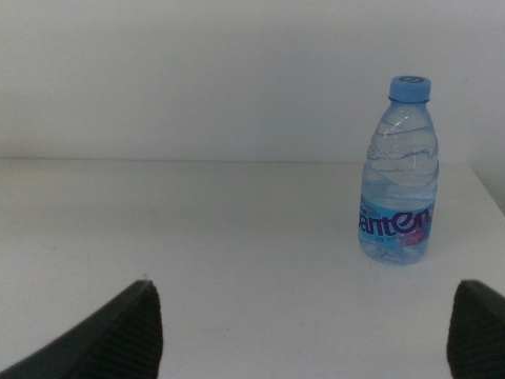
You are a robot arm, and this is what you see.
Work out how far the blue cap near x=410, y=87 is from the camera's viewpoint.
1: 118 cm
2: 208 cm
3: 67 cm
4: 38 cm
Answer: 4: 38 cm
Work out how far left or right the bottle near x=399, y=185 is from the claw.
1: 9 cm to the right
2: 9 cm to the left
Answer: 1: 9 cm to the right
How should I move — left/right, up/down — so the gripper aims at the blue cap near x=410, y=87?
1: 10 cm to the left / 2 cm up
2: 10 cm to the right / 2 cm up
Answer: 2: 10 cm to the right / 2 cm up
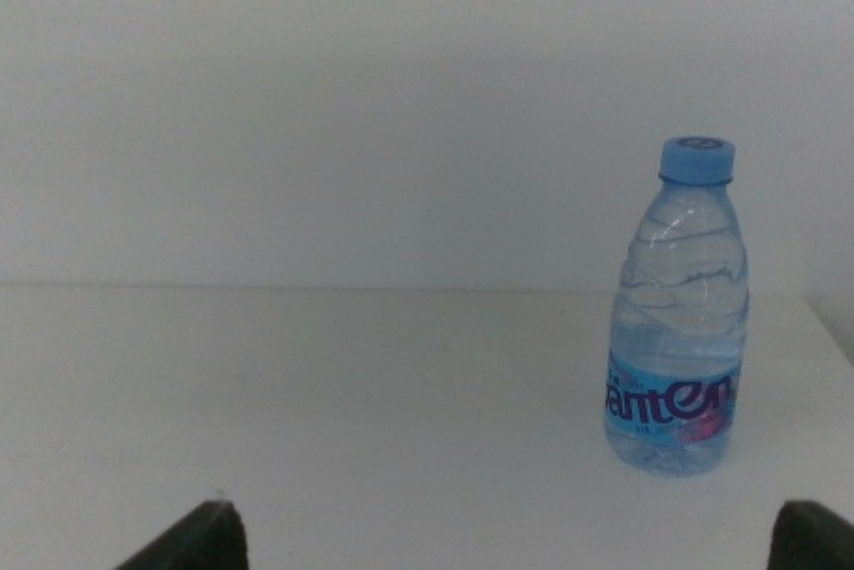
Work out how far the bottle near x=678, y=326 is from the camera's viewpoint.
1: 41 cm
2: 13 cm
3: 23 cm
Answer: 1: 41 cm
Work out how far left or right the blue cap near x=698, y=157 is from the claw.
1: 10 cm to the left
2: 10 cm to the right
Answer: 2: 10 cm to the right
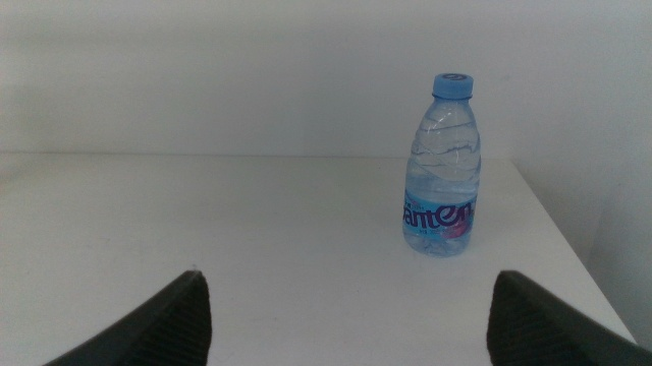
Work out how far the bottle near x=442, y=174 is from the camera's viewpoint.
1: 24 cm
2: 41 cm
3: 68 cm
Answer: 2: 41 cm
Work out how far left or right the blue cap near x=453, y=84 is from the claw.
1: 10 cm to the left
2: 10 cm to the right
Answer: 2: 10 cm to the right
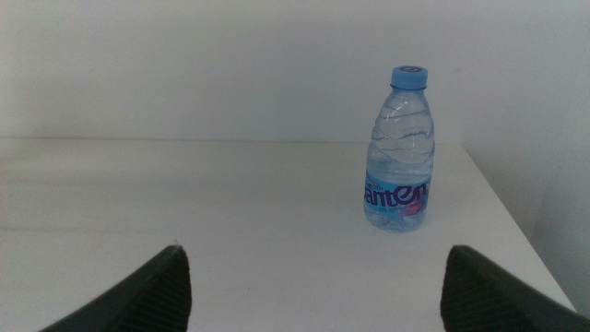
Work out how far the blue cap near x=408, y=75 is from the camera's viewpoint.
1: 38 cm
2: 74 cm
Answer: 1: 38 cm
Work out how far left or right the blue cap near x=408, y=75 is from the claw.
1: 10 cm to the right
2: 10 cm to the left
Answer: 1: 10 cm to the right
